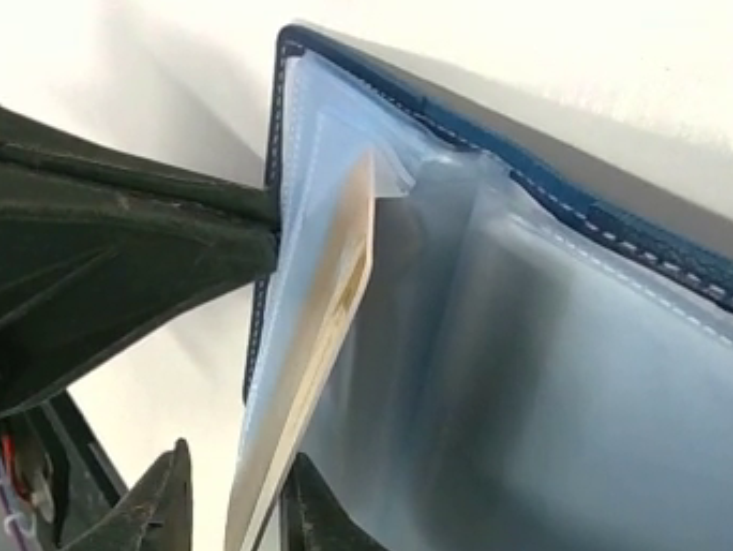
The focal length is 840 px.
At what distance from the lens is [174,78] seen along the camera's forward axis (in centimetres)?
24.0

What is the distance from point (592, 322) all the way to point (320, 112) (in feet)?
0.247

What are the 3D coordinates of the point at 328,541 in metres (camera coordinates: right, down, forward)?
(-0.004, 0.031, 0.097)

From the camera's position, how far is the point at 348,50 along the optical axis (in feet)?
0.567

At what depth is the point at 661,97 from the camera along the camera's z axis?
124 millimetres

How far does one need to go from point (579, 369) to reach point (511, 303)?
16mm

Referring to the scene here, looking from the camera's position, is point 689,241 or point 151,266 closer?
point 689,241

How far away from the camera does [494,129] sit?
148 millimetres

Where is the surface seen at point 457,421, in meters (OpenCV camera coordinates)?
(0.017, 0.028, 0.162)

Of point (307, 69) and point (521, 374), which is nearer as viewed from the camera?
point (521, 374)

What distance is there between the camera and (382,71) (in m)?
0.164

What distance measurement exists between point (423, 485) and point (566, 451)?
4.1 centimetres

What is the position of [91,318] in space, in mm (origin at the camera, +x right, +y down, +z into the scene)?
(-65, 10, 192)

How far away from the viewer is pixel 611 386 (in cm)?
13.3

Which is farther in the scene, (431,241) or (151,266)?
(151,266)

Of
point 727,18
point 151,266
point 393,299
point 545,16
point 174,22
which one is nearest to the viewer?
point 727,18

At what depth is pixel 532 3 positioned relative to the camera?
13.8cm

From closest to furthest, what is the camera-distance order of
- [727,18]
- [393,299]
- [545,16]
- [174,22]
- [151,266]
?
[727,18]
[545,16]
[393,299]
[151,266]
[174,22]

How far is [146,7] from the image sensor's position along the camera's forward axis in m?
0.246

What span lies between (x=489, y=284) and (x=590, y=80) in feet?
0.118

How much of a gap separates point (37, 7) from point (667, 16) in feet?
0.882

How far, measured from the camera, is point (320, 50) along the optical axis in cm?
17.9

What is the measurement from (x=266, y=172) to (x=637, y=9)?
10.1 cm
